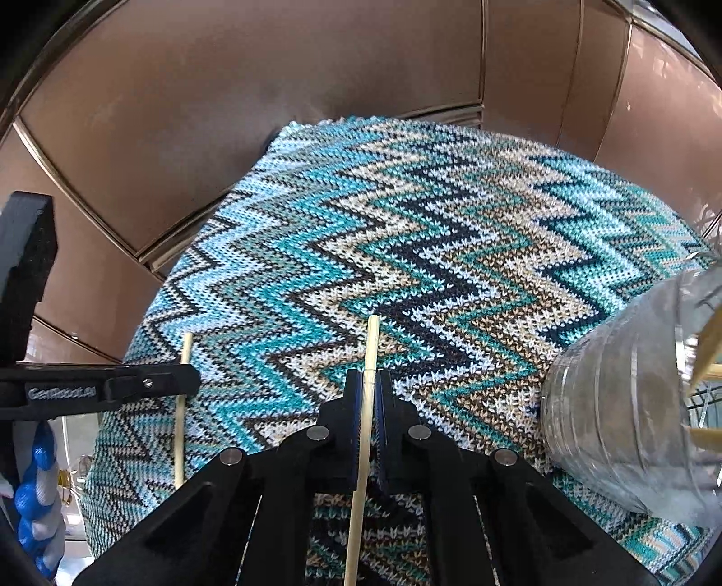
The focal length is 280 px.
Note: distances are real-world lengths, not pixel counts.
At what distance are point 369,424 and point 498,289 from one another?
100mm

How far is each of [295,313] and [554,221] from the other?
184mm

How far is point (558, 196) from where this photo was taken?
0.164 meters

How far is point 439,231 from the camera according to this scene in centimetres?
16.8

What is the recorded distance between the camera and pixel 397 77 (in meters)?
0.261

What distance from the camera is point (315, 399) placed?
0.137m

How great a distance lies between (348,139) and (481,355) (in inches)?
8.87

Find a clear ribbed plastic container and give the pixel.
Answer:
(623, 406)

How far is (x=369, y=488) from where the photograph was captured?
11.2 cm

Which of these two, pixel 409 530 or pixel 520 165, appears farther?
pixel 520 165

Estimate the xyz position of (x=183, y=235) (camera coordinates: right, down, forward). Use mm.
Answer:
(-249, -97, 307)

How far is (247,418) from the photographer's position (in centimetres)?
13.7

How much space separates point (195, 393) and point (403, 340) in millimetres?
134

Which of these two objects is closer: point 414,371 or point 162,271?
point 414,371

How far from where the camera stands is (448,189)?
182mm

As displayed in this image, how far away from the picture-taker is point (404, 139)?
21.8 cm

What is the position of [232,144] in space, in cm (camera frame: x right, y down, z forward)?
(-15.6, -18.7, 25.3)

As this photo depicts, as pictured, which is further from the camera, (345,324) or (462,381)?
(345,324)
